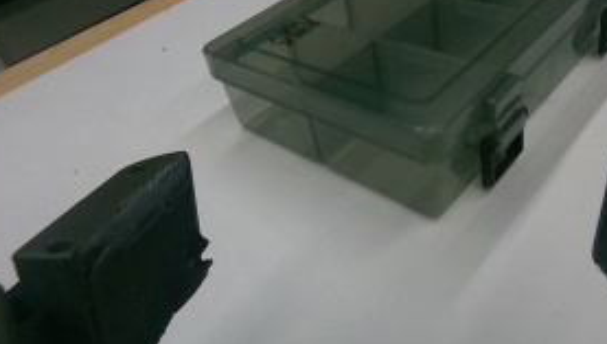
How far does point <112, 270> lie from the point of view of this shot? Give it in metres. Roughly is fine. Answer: Close to 0.07 metres.
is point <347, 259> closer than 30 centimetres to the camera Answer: yes
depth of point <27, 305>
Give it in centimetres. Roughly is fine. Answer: It's about 7 centimetres away.
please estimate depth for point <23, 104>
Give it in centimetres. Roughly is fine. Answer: 34 centimetres from the camera.
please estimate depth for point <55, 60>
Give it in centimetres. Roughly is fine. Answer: Close to 44 centimetres.
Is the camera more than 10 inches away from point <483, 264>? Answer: no
